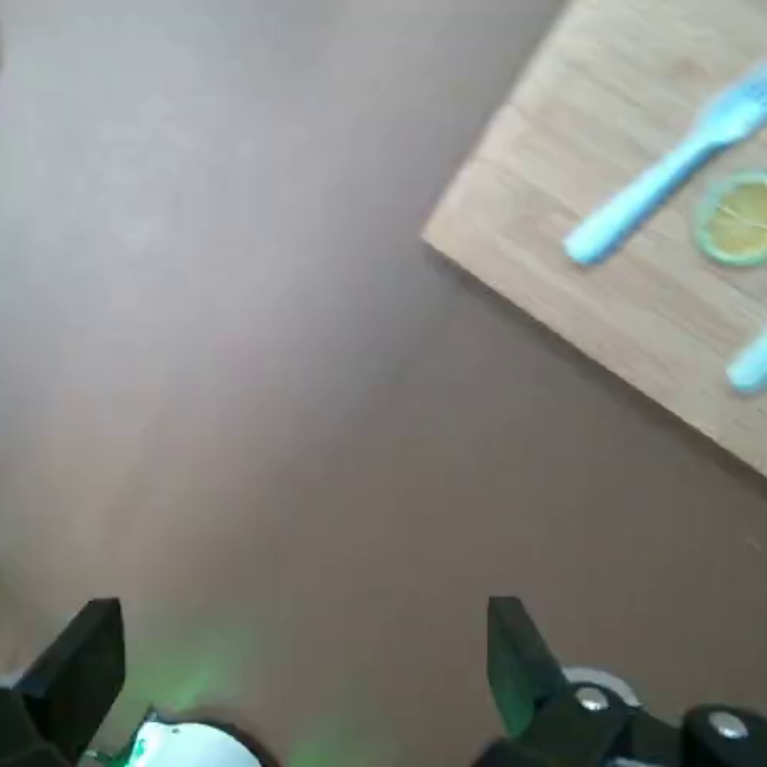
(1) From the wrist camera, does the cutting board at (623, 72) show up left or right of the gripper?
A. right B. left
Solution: A.
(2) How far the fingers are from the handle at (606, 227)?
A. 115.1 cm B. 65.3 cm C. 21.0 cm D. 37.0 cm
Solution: D.
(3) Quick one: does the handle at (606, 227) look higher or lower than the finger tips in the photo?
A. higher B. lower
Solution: A.
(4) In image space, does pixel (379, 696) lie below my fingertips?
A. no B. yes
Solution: B.
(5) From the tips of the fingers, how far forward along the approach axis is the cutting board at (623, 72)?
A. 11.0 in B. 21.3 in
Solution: A.
